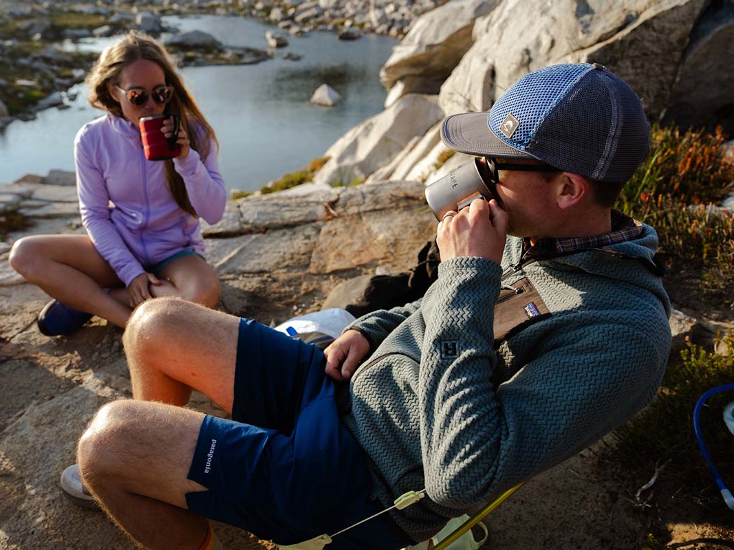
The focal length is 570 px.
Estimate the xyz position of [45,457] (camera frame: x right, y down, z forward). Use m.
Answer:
(-1.53, 0.87, 2.69)

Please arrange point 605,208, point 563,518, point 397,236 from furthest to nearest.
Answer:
point 397,236
point 563,518
point 605,208

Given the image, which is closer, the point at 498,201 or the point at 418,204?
the point at 498,201

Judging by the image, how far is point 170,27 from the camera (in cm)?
3450

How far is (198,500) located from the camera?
5.94 ft

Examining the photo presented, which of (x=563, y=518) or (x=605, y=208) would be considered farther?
(x=563, y=518)

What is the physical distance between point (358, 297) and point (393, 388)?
1451mm

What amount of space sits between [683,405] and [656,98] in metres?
3.55

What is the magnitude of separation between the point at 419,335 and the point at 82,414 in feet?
6.45

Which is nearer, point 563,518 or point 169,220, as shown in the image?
point 563,518

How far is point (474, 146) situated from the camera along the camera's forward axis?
6.24 ft

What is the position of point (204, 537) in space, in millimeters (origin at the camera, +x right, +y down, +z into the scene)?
(-563, 910, 1971)

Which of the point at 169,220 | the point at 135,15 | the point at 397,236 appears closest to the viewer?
the point at 169,220

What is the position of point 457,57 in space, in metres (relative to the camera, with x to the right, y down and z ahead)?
(1.76, -4.27, 11.30)

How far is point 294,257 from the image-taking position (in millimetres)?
4613

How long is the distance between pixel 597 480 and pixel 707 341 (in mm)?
1164

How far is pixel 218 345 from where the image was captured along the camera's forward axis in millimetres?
2146

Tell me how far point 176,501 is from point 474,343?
1.08 metres

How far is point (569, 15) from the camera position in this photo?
552 centimetres

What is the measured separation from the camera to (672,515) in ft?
7.94

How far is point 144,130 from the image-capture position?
311cm

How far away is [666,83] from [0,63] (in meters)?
27.3

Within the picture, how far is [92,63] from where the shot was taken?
988 inches
